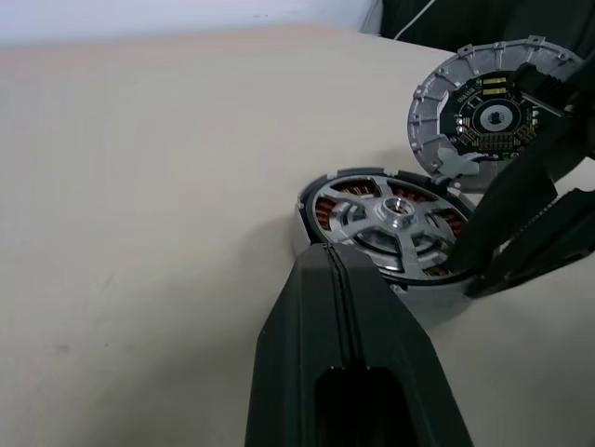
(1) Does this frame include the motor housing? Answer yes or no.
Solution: Yes.
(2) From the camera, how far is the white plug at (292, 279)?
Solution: White plug not found.
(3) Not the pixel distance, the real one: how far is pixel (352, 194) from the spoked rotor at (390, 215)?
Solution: Roughly 2.4 cm.
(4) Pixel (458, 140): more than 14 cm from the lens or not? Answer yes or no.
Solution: Yes.
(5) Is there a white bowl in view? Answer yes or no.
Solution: No.
